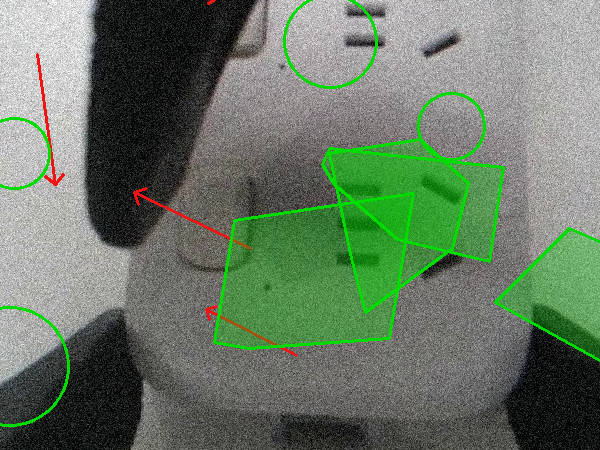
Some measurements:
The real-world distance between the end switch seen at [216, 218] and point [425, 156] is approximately 37 mm.
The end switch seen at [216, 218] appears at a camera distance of 105 mm.
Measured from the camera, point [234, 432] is 134 mm away.
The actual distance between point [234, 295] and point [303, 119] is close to 32 mm.
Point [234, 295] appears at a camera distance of 104 mm.
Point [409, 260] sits 103 mm from the camera.
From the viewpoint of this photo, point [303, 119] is 110 mm away.
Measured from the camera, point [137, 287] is 105 mm away.
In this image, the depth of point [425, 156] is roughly 108 mm.
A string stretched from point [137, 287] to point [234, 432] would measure 46 mm.
